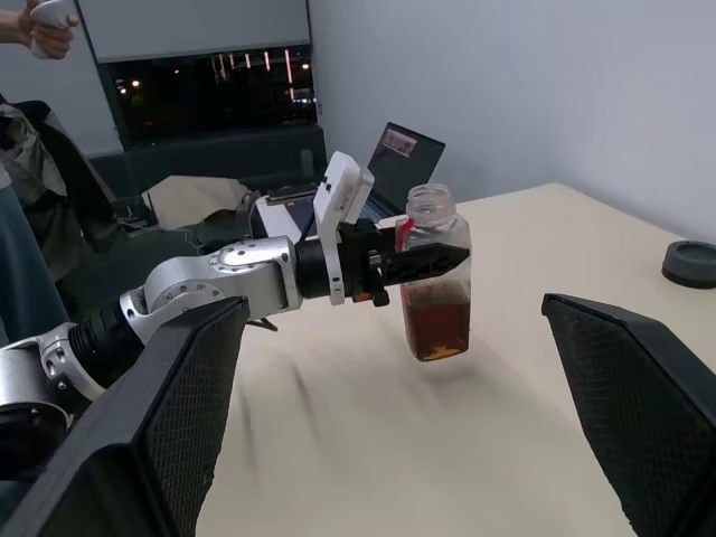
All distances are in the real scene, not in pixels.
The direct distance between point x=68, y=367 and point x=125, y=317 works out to 4.9 cm.
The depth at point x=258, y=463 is 36.3 cm.
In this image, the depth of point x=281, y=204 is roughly 120.5 cm.
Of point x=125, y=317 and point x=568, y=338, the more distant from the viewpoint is point x=125, y=317.
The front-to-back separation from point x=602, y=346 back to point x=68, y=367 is 21.6 cm.
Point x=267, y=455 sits 36.9 cm from the camera.
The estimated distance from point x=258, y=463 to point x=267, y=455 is 1.0 cm.
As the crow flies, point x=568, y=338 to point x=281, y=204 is 115.3 cm.
